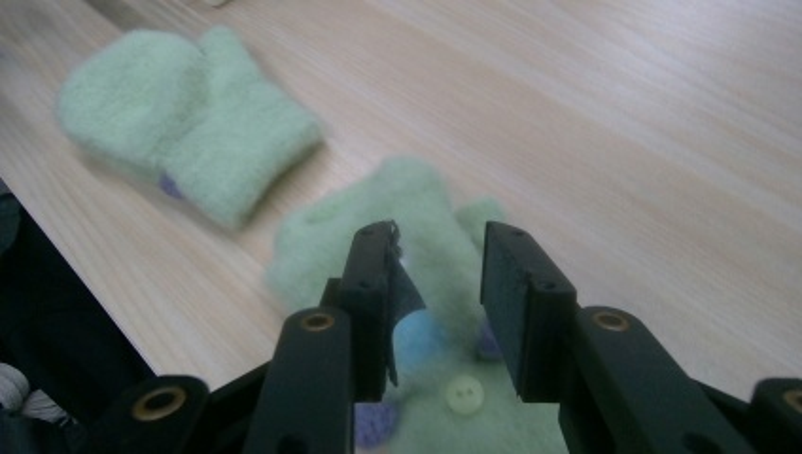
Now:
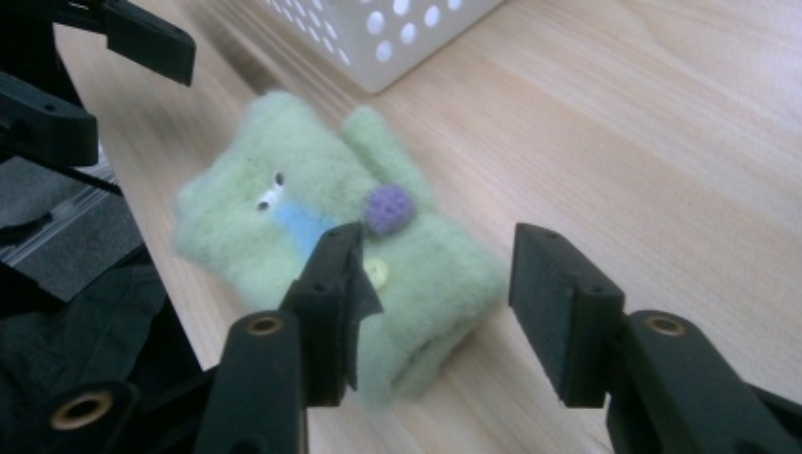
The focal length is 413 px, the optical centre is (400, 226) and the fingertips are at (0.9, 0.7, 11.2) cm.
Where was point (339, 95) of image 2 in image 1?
[183, 10]
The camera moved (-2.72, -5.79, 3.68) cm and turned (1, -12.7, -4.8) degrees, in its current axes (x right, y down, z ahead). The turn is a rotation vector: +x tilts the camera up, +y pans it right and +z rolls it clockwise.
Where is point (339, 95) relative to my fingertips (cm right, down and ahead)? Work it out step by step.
Match in image 1: (183, 10)
Lens distortion: small
With the camera's turn undone = (183, 10) rotated by (-1, 12.7, 4.8) degrees = (307, 23)
Disparity in y = 23 - 95 = -72 px
Pixels from centre = 23 - 226 = -203 px
Depth = (focal length * move down - pixels from centre * move ahead) / disparity = (413 * (-5.79) - (-203) * 3.68) / (-72) = (-2391.27 - (-747.04)) / (-72) = -1644.23 / (-72) = 22.8 cm
Right of the camera = (x - centre x) * depth / focal length = (339 - 400) * 22.8 / 413 = -3.4 cm
Down from the camera = (y - centre y) * depth / focal length = (95 - 226) * 22.8 / 413 = -7.2 cm
Offset = (right, down, depth) - fingertips = (-3.4, -7.2, 22.8) - (0.9, 0.7, 11.2) = (-4.3, -7.9, 11.6) cm
Between the fingers? no
